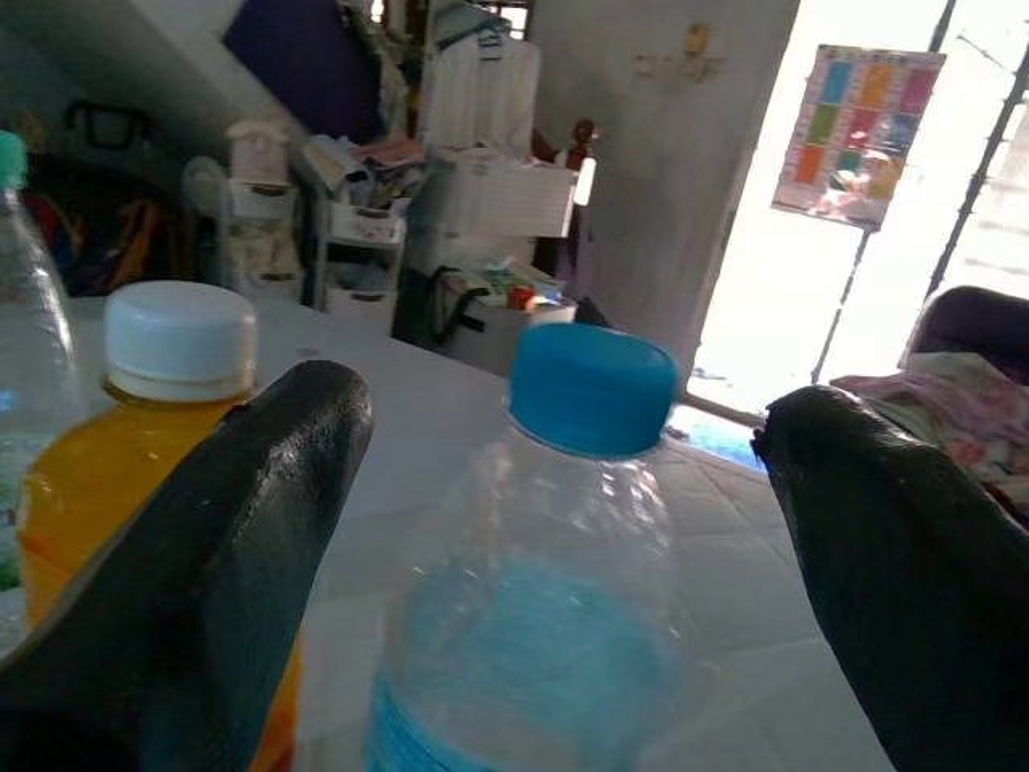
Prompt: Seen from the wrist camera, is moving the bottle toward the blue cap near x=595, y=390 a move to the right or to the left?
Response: right

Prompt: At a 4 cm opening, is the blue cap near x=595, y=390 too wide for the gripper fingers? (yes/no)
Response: No.

